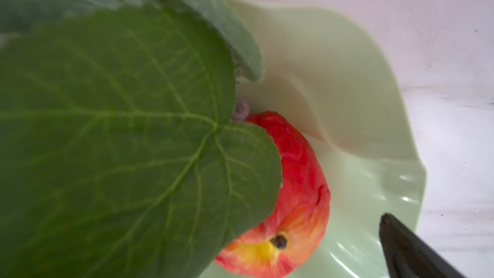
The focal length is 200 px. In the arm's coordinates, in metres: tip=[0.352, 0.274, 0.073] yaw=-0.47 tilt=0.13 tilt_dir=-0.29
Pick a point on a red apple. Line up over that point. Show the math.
Red apple: pixel (266, 253)
Where the gripper would land: (275, 226)
Gap right in the picture ≈ -0.005 m
Gap up in the picture ≈ -0.005 m
Picture right, in the arm's axes = (cos(yaw), sin(yaw)) = (cos(-0.47), sin(-0.47)) = (0.892, -0.453)
Picture up, in the arm's axes = (-sin(yaw), cos(yaw)) = (0.453, 0.892)
Move = gap right × picture right + gap up × picture up = -0.005 × (0.892, -0.453) + (-0.005) × (0.453, 0.892) = (-0.007, -0.002) m
Goal = tip + move = (0.352, 0.274) + (-0.007, -0.002) = (0.345, 0.272) m
Distance to move = √((-0.007)² + (-0.002)²) = 0.007 m
Lined up to begin with (within 0.02 m)? 0.007 < 0.02, so yes
